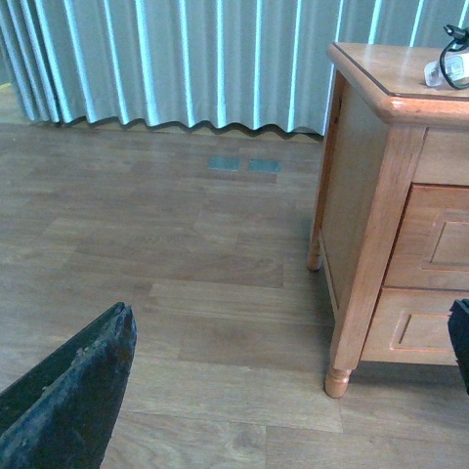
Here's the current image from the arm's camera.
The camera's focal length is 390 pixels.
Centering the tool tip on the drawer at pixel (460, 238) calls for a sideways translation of 9.7 inches right.
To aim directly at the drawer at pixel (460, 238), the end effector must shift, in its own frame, down.
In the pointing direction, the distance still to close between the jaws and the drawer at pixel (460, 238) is 13.0 inches.
